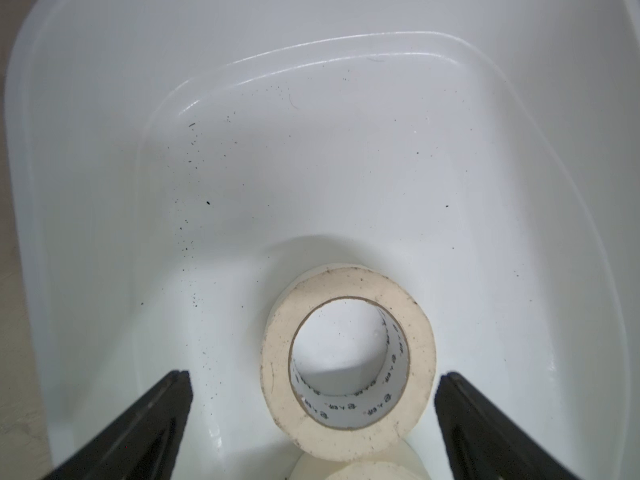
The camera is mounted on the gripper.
In camera coordinates, the point at x=52, y=26 has a depth of 0.112 m.
The depth of the point at x=483, y=347 exceeds that of the point at x=608, y=252 by 0.038 m.
The point at x=366, y=455 lies at roughly 0.178 m from the camera.
Seen from the camera, the point at x=42, y=25 lies at a depth of 0.111 m.
The depth of the point at x=453, y=237 is 0.220 m.
